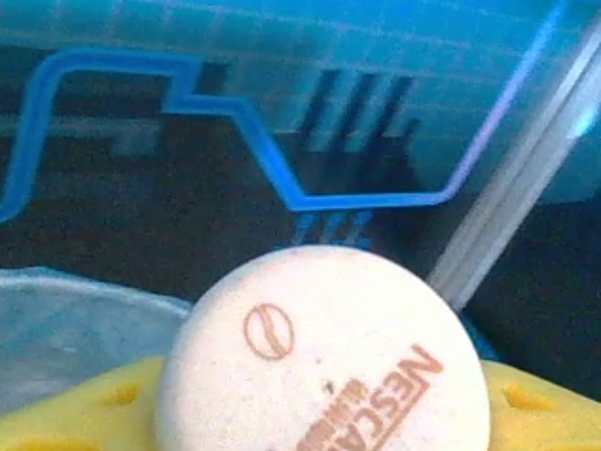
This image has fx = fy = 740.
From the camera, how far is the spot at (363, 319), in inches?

2.8 in from the camera.

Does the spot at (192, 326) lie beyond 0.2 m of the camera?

no

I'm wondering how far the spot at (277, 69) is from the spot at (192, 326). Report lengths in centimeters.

Just about 52.3 cm.

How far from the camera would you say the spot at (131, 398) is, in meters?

0.084 m or so.

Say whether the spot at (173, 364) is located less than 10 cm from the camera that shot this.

yes

